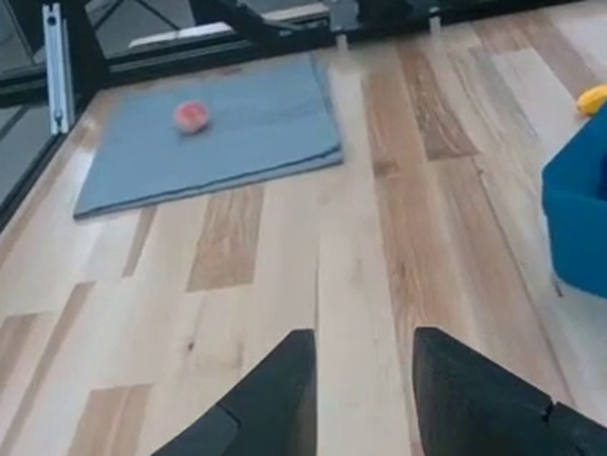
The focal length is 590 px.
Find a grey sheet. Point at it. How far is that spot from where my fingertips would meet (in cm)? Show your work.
Where the fingertips would meet: pixel (365, 347), depth ≈ 10.9 cm
Grey sheet: pixel (268, 138), depth ≈ 53.1 cm
Forward = object depth − fingertip depth = 53.1 − 10.9 = 42.2 cm
Right of the fingertips ≈ -4.7 cm
Down from the fingertips ≈ -11.6 cm
Distance = √(forward² + right² + down²) = √(42.2² + (-4.7)² + (-11.6)²) = 44.0 cm
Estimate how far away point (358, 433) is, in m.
0.29
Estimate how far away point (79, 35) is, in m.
0.68
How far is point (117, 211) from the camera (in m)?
0.49
